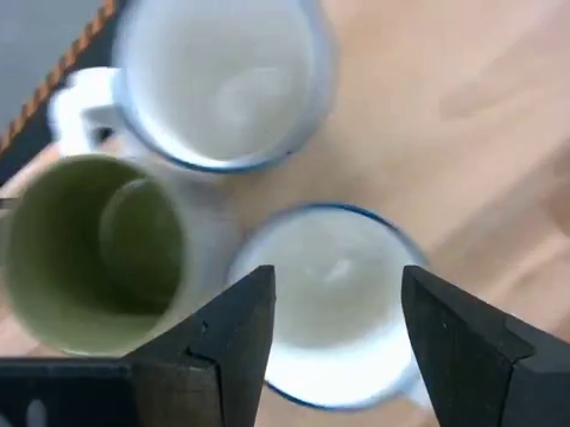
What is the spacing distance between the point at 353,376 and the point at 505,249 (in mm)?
195

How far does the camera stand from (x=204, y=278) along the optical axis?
0.20m

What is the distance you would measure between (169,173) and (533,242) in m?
0.27

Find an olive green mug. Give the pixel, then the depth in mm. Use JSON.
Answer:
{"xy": [94, 254], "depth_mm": 248}

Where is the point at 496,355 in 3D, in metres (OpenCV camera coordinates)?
(0.035, 0.023, 0.061)

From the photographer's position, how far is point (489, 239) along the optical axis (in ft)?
0.94

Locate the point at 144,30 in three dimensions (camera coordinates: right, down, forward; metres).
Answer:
(-0.054, -0.071, 0.151)

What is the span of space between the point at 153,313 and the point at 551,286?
29.0 cm

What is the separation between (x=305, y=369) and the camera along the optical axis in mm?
158

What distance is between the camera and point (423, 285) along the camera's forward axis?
0.09 metres

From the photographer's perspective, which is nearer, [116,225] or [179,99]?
[179,99]

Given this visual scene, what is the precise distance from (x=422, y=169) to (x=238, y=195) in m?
0.12

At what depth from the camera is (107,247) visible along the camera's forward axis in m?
0.26

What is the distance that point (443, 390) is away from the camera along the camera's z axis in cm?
8.0

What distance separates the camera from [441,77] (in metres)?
0.24

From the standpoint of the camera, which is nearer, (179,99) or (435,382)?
(435,382)

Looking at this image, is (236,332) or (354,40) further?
(354,40)

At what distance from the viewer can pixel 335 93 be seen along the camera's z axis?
24.8 centimetres
